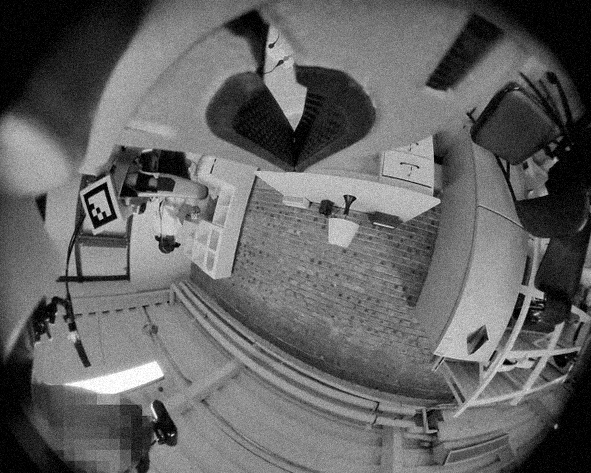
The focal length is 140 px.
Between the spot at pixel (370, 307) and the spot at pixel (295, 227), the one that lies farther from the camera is the spot at pixel (295, 227).
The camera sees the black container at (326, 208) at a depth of 4ft.
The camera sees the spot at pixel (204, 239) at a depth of 6ft.
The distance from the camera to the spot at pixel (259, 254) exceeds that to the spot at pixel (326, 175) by 3ft.
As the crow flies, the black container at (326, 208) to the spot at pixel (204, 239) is 6ft.
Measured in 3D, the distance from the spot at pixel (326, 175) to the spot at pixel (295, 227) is 3ft.
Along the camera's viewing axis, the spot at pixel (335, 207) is 4ft out.
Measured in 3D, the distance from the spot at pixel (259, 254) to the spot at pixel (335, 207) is 3ft.
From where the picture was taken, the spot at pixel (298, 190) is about 4ft away.
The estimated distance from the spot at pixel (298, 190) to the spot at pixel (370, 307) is 4ft.
